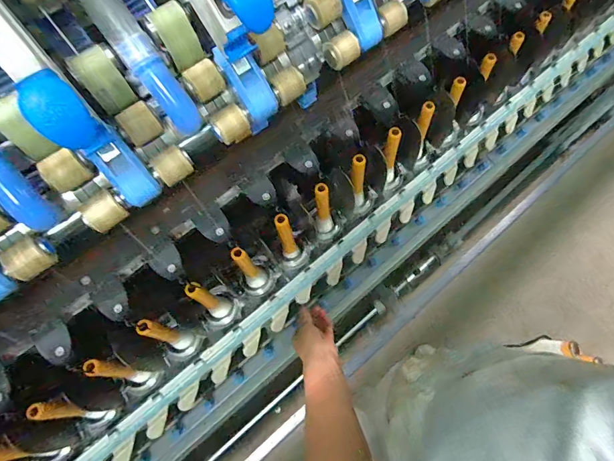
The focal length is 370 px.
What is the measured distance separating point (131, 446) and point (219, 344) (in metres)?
0.289

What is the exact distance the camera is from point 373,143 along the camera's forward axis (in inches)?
21.06

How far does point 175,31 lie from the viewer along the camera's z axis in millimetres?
311

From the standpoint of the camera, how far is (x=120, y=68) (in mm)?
309

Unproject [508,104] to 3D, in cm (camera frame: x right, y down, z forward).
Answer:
(38.0, -23.6, 68.7)

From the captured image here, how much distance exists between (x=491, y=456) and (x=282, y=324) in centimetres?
52.3

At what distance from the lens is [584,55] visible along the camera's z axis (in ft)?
2.912

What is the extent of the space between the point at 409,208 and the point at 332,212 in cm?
25.0

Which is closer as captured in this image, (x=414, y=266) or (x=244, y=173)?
(x=244, y=173)

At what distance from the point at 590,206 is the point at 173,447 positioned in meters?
1.604

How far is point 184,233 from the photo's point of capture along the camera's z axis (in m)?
0.477

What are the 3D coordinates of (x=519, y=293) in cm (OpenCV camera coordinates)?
(80.2, 23.8, 137.2)

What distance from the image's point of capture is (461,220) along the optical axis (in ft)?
4.286

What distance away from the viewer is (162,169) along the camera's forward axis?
1.089 ft

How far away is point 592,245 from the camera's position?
1.403m

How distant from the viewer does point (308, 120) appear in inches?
19.19

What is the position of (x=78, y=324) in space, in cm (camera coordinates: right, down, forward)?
(-26.0, 10.8, 44.1)

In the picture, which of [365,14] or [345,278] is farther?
[345,278]

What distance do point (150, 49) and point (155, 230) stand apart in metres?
0.222

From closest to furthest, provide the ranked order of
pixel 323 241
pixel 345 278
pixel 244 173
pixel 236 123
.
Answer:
pixel 236 123
pixel 244 173
pixel 323 241
pixel 345 278

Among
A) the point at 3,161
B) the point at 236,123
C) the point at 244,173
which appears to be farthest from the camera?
the point at 244,173

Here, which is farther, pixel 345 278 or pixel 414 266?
pixel 414 266

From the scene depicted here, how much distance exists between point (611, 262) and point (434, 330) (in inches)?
28.90
